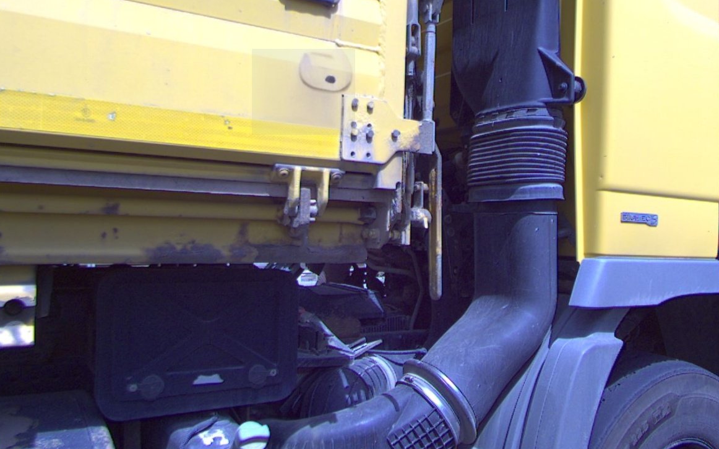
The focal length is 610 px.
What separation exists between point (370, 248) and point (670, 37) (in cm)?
154

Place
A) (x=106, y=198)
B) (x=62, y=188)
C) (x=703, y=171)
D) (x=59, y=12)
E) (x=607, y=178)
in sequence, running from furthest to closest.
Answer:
1. (x=703, y=171)
2. (x=607, y=178)
3. (x=59, y=12)
4. (x=62, y=188)
5. (x=106, y=198)

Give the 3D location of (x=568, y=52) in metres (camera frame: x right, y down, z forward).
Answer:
(0.56, -0.44, 1.62)

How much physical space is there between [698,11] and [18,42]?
5.65 feet

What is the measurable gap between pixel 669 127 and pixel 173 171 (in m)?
1.43

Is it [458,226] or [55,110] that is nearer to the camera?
[55,110]

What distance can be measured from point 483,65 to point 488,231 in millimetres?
517

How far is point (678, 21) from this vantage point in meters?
1.57

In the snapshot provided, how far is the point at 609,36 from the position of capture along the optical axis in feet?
4.84

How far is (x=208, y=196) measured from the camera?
4.09 ft

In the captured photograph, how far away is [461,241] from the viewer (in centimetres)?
184

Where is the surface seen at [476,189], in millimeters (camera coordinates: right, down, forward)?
(324, -93, 1674)

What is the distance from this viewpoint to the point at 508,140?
1.69 m

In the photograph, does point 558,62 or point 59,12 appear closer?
point 59,12

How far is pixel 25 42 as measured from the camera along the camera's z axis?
122 centimetres

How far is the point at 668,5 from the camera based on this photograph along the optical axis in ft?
5.07

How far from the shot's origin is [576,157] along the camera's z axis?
1668 millimetres

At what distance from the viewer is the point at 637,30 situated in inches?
62.5

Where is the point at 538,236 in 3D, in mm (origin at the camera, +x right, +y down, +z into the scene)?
(476, 30, 1608)

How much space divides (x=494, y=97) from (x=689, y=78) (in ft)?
1.70

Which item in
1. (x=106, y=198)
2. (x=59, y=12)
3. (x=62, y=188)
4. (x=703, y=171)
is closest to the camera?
(x=106, y=198)

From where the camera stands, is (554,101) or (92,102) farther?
(554,101)

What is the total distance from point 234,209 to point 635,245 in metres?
1.03
